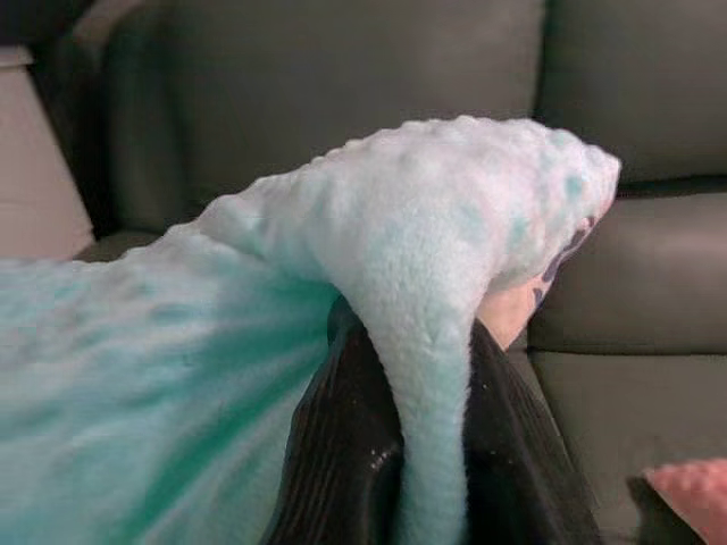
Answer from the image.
Along the viewing axis, the point at (475, 192) lies beyond the point at (518, 411) by 0.9 inches.
Relative to the camera, the point at (256, 341) sits at a depth of 4.2 inches.
Along the camera's viewing axis, the point at (660, 355) is 29.0 inches out.
The range from the camera to the point at (501, 187) is 3.8 inches.
The z-distance from the camera to the point at (312, 212) is 3.8 inches.
The distance between the lens and the point at (95, 403) is 3.8 inches.
